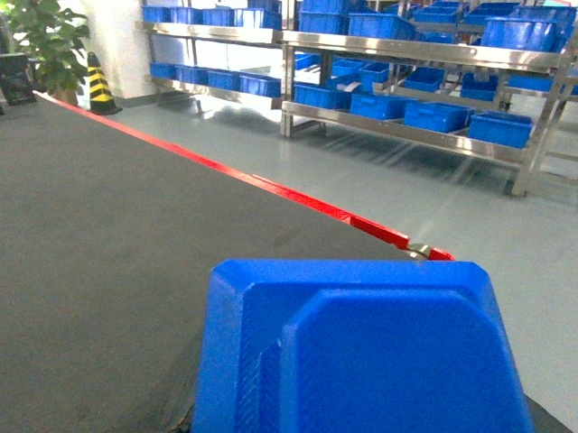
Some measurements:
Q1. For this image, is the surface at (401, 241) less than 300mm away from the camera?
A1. no

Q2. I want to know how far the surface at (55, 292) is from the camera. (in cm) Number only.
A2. 40.0

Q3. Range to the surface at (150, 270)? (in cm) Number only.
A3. 44.2

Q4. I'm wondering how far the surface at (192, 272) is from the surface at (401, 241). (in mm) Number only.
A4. 302

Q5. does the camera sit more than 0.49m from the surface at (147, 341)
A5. no

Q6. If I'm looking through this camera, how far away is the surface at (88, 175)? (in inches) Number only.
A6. 26.8

